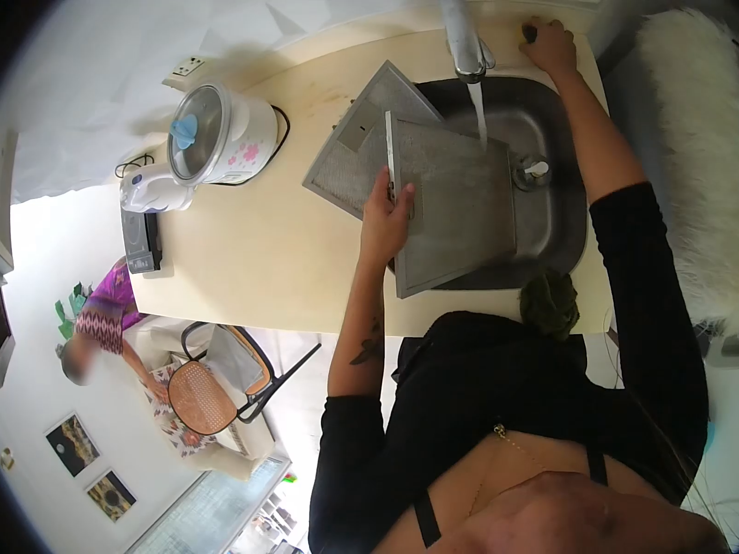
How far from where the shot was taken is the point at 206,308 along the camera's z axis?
2.506ft

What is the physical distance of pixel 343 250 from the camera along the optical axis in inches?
21.61

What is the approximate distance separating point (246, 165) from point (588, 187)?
1.785ft

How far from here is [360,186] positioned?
44.9 cm

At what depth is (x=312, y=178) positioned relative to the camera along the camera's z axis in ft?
1.313

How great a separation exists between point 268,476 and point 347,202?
241.4cm

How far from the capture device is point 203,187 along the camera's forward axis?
24.75 inches

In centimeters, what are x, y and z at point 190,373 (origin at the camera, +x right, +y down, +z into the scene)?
(-101.7, 52.4, 129.2)

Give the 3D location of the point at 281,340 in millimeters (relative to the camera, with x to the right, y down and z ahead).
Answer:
(-571, 403, 1734)

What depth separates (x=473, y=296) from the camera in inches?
18.55

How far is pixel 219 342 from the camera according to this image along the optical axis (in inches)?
52.75

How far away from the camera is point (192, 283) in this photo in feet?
2.468

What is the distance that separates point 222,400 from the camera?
1.340 metres

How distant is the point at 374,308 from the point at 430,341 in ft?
0.546

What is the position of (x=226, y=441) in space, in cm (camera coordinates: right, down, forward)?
(-116.4, 128.0, 176.0)

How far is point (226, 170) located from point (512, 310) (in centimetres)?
56.2

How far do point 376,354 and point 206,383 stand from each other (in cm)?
141.9
